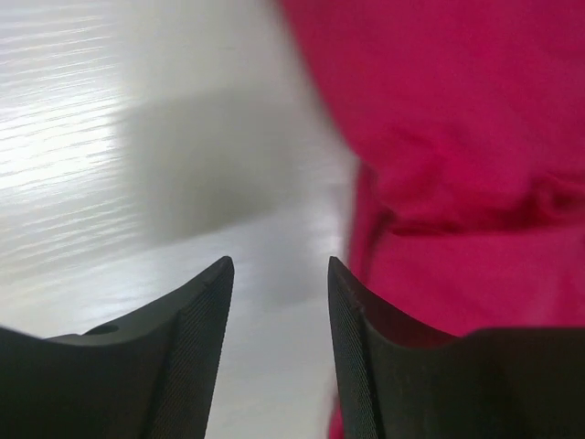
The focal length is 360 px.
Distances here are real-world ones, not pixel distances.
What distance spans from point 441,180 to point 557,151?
7.2 centimetres

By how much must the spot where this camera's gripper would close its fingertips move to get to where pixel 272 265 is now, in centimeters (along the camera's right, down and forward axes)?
(-0.4, 0.4, 2.7)

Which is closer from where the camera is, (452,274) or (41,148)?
(41,148)

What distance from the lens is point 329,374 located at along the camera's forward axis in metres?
0.216

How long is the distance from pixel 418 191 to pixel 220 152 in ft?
0.310

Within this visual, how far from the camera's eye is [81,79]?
0.126 m

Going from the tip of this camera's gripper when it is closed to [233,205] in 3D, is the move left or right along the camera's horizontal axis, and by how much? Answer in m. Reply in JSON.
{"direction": "left", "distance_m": 0.020}

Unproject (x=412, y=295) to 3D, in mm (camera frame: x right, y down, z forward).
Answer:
(67, 41, 199)

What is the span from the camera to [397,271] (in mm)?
191

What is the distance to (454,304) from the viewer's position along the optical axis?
205 millimetres

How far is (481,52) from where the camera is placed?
16.1 centimetres

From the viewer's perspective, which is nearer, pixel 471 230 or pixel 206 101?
pixel 206 101

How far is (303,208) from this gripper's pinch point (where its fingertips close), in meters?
0.033

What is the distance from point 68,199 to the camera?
0.456ft

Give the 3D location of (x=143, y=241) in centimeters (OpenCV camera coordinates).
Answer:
(-6.4, 0.8, 15.4)

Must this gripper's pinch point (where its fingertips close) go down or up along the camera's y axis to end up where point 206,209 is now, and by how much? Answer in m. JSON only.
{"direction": "up", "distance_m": 0.022}

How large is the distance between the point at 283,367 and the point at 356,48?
0.166m

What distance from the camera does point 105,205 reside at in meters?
0.144

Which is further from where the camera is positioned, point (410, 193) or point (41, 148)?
point (410, 193)

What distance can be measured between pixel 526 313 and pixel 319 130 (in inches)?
6.91

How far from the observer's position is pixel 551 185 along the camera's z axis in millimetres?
190

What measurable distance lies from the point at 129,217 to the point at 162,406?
0.095 metres

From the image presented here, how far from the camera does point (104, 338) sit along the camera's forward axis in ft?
0.218

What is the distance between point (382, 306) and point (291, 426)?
0.551 ft

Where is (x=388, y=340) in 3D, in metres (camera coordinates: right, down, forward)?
(0.018, 0.022, 0.067)

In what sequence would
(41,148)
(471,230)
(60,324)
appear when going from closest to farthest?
(41,148)
(60,324)
(471,230)

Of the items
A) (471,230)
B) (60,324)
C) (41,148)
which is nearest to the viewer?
(41,148)
